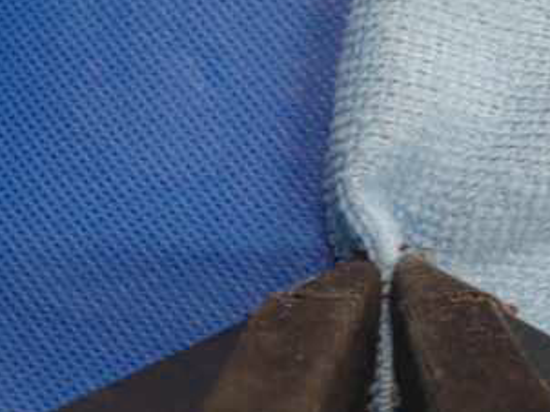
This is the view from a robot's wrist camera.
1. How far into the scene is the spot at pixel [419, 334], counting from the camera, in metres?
0.114 metres.
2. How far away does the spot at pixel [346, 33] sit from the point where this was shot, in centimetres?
15.3 centimetres.
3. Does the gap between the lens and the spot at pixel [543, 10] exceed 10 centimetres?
Yep.
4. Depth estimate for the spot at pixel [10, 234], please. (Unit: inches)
6.4 inches.
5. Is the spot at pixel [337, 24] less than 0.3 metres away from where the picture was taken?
Yep.
